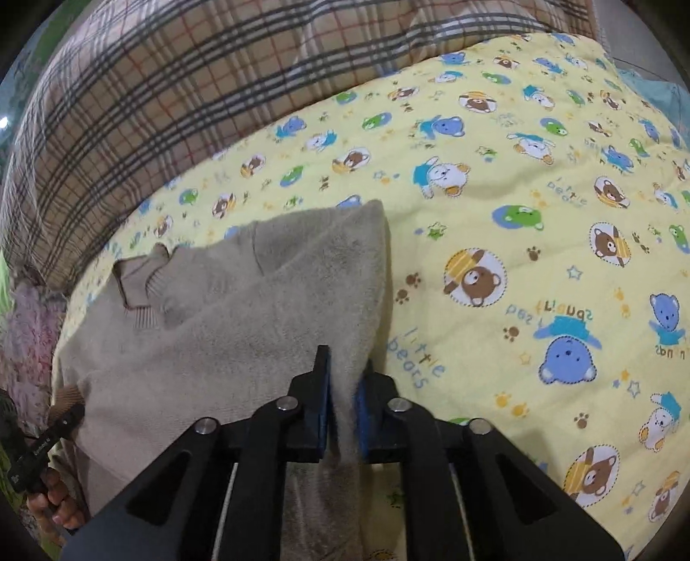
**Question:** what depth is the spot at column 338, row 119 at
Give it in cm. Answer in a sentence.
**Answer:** The distance from the camera to the spot at column 338, row 119 is 22.1 cm.

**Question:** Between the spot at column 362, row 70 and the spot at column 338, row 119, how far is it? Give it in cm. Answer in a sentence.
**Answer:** Taking depth into account, the spot at column 338, row 119 and the spot at column 362, row 70 are 8.0 cm apart.

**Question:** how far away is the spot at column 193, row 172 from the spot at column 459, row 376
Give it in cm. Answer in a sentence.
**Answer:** The direct distance between the spot at column 459, row 376 and the spot at column 193, row 172 works out to 34.0 cm.

